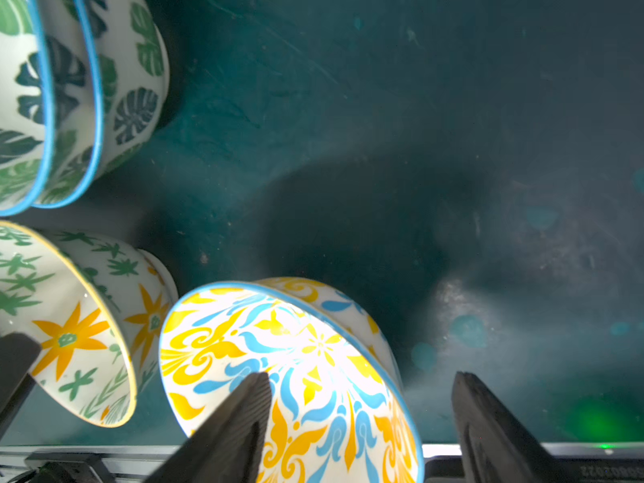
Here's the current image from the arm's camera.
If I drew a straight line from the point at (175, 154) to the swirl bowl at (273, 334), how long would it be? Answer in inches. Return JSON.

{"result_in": 4.5}

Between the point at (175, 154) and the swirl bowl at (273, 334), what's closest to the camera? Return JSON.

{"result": "swirl bowl at (273, 334)"}

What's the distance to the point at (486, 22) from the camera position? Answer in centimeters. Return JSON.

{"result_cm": 9.5}

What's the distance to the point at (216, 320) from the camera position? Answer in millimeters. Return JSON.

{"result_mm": 129}

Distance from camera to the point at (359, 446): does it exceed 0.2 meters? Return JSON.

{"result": false}

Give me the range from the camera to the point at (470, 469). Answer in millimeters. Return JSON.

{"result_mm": 81}

